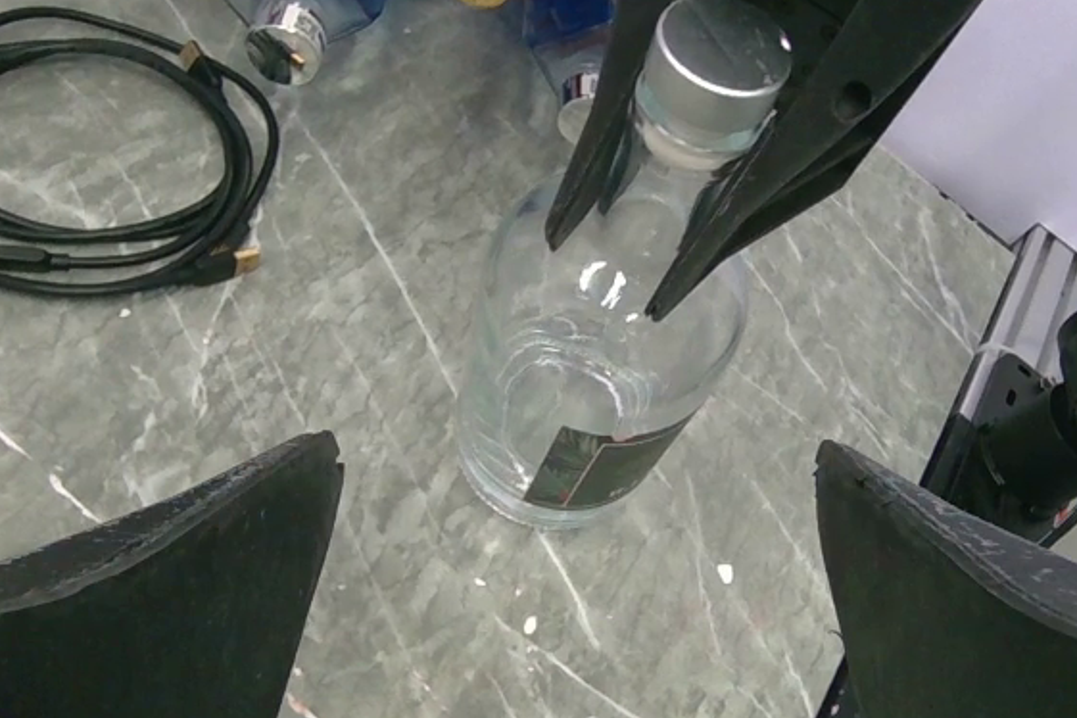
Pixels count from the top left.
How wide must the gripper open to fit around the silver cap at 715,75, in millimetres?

31

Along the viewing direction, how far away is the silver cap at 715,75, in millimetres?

188

